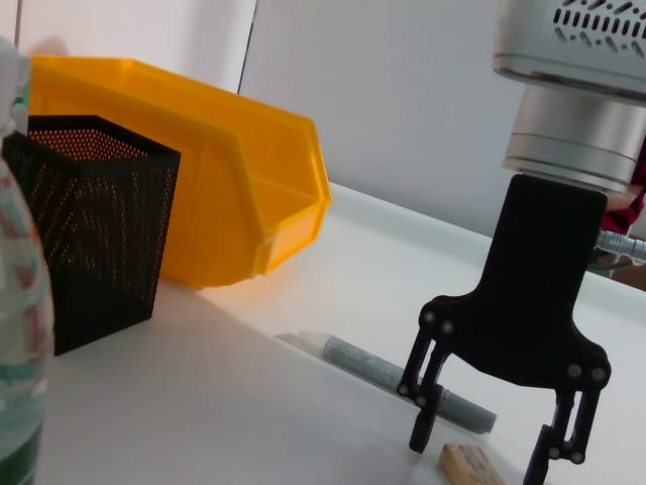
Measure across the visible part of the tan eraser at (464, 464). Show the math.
Actual span ≈ 2.5 cm
Edges: (440, 464), (491, 464)
Span in the image = 491 - 440 = 51 px
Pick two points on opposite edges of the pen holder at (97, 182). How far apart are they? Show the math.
Actual span ≈ 12.8 cm
Edges: (81, 116), (135, 322)
Span in the image = √((135 - 81)² + (322 - 116)²) = 213 px
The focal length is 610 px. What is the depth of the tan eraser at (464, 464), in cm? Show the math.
Depth = focal length · actual span / span in the image = 610 · 2.5 / 51 = 29.9 cm
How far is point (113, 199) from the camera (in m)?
0.32
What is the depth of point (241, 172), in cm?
38.9
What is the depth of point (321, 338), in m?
0.42
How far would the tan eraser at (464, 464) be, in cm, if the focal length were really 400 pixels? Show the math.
Depth = focal length · actual span / span in the image = 400 · 2.5 / 51 = 19.6 cm
